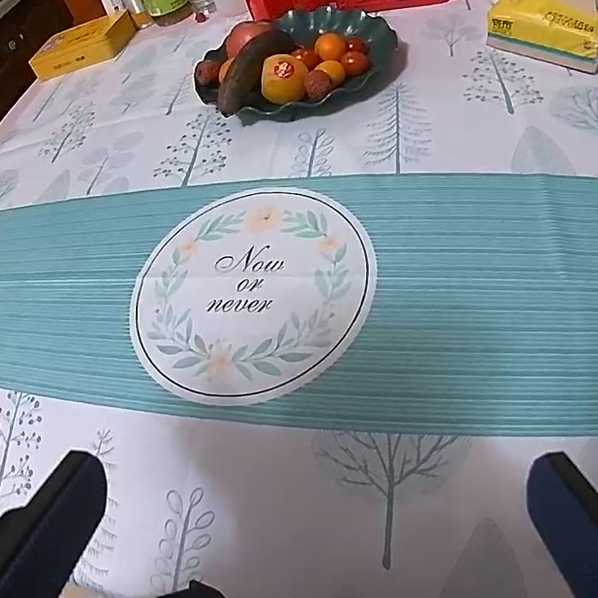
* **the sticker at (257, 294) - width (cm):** 21
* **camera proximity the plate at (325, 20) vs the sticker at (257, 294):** sticker
